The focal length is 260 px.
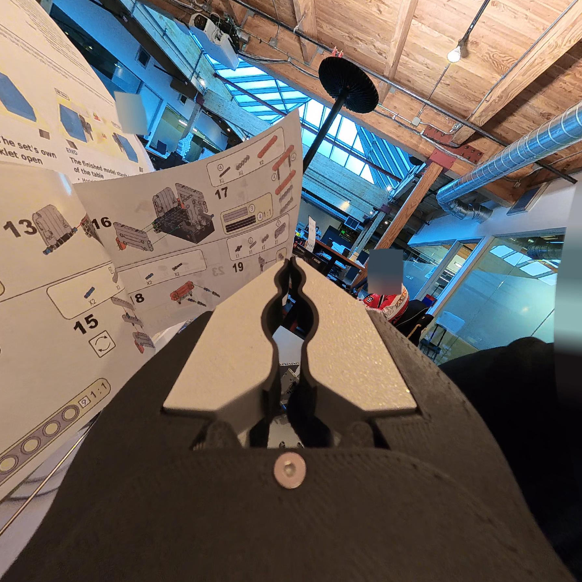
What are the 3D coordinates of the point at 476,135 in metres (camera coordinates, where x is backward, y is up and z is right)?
(-3.654, 2.175, 2.594)

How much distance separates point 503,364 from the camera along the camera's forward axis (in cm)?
38.9

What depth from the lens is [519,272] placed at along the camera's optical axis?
3.062 m

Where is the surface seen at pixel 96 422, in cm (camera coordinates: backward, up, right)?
(-6.2, -3.1, -4.6)

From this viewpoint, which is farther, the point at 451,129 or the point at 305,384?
the point at 451,129

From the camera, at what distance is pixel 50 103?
0.190 metres

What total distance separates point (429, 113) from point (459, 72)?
31.95 inches

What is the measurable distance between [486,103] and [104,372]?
4129 millimetres

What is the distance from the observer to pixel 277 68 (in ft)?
13.365

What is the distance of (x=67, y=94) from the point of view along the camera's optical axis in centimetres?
21.3

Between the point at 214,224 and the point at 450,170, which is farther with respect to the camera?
the point at 450,170

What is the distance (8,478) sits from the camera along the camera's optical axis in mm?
108

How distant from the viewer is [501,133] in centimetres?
345.6

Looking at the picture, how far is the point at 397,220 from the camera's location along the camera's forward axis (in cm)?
406.9

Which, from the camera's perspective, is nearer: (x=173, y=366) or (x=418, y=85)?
(x=173, y=366)

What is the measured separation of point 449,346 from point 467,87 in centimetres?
340.2

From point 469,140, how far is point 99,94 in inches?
190.87
